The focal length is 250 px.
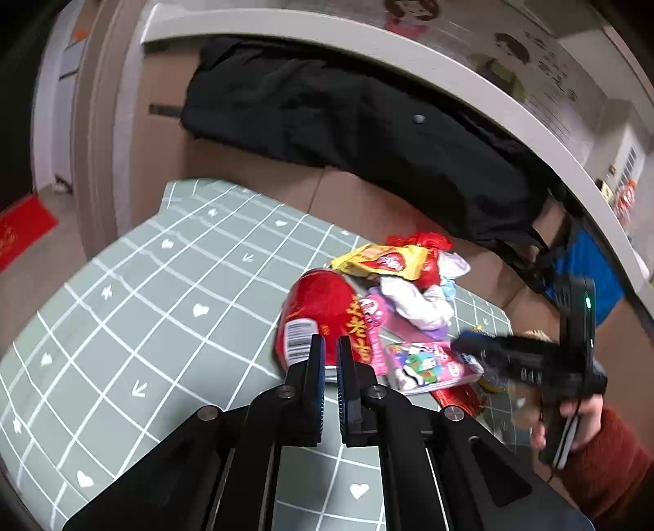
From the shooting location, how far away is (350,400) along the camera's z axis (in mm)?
81

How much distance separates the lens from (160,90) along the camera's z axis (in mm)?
332

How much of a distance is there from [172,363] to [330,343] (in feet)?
0.43

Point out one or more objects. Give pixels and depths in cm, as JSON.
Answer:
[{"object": "table", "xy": [135, 311], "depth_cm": 18.3}, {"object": "red can", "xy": [323, 311], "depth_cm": 20.4}, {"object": "yellow snack bag", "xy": [380, 262], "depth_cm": 30.2}, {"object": "pink picture packet", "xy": [425, 364], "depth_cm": 22.3}]

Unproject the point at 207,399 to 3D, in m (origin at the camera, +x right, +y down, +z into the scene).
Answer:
(-0.092, 0.094, 0.160)

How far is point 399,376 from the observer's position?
20.9 cm

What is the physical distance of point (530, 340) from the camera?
20.8 centimetres

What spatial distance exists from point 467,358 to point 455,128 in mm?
307

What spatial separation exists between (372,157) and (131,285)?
1.160ft

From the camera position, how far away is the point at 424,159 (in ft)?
0.99

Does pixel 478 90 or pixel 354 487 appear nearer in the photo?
pixel 354 487

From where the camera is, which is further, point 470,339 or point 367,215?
point 367,215

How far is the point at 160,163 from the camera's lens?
1.419 feet

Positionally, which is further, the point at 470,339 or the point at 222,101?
the point at 222,101

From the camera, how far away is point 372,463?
0.16 meters

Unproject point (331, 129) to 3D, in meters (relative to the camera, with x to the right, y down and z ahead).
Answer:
(0.005, -0.219, 0.330)

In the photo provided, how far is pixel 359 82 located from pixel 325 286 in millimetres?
294

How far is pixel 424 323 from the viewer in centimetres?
24.9
